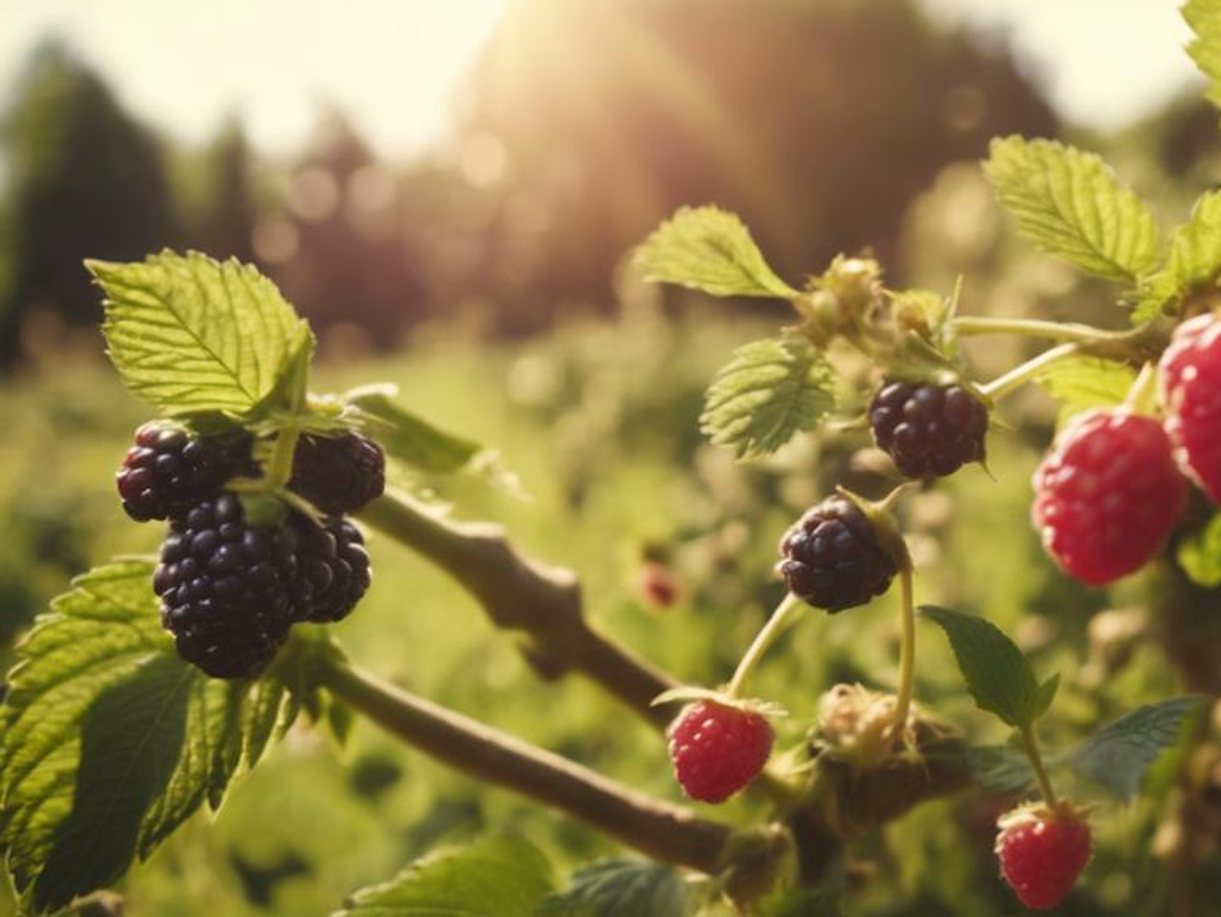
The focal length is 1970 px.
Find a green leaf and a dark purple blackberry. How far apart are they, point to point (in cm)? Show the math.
Green leaf: pixel (198, 332), depth ≈ 23.7 cm
Dark purple blackberry: pixel (227, 589), depth ≈ 22.4 cm
Difference in the image plane ≈ 3.1 cm
Depth difference = 23.7 − 22.4 = 1.3 cm
Total distance = √(difference in the image plane² + depth difference²) = √(3.1² + 1.3²) = 3.4 cm
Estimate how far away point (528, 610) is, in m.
0.295
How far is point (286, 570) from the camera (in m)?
0.230
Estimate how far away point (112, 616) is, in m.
0.267
